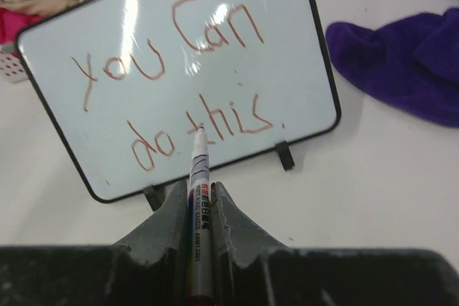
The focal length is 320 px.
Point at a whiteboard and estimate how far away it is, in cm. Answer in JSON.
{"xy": [190, 50], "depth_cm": 32.3}
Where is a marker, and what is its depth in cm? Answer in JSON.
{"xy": [199, 289], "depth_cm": 9.2}
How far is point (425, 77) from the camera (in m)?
0.37
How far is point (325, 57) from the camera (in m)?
0.32
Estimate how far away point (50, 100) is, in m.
0.35
